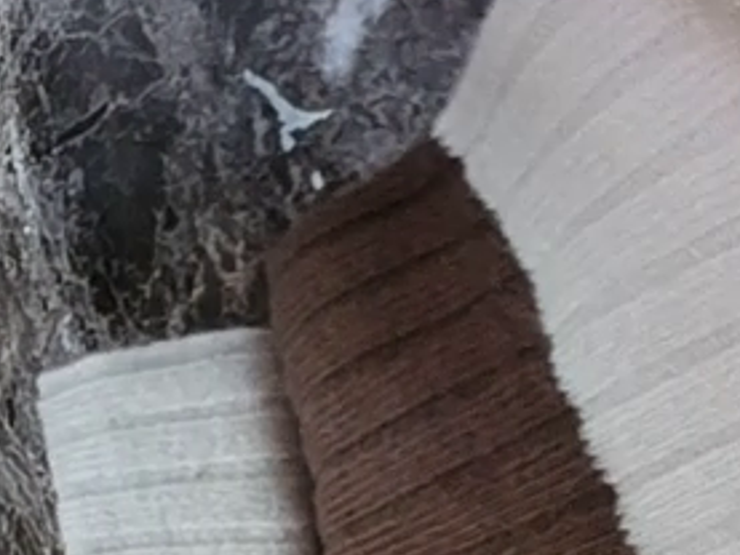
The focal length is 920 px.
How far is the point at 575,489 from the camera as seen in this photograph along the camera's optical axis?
0.243 ft

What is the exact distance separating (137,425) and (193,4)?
0.063 meters

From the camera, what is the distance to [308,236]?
96 millimetres

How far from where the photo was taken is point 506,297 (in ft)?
0.268

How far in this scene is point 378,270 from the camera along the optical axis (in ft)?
0.295

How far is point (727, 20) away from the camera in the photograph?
0.068 meters

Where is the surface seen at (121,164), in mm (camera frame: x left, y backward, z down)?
(38, -136, -18)

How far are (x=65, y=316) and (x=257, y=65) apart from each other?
0.056 meters

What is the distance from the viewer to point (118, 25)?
0.142 metres

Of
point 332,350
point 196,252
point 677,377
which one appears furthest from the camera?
point 196,252

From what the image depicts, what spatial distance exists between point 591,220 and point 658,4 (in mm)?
19

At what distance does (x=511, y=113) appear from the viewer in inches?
3.21

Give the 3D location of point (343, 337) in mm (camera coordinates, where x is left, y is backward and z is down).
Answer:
(3, -91, 6)

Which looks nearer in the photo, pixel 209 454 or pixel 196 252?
pixel 209 454

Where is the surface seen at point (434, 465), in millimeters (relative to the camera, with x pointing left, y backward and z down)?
(-6, -82, 17)

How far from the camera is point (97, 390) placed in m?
0.104

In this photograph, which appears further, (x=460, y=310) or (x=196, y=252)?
(x=196, y=252)

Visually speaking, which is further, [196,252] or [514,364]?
[196,252]

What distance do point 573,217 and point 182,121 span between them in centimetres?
6.8

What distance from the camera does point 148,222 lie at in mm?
130

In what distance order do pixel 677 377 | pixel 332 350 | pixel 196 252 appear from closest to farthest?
pixel 677 377, pixel 332 350, pixel 196 252

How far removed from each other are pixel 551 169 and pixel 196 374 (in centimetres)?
4.7
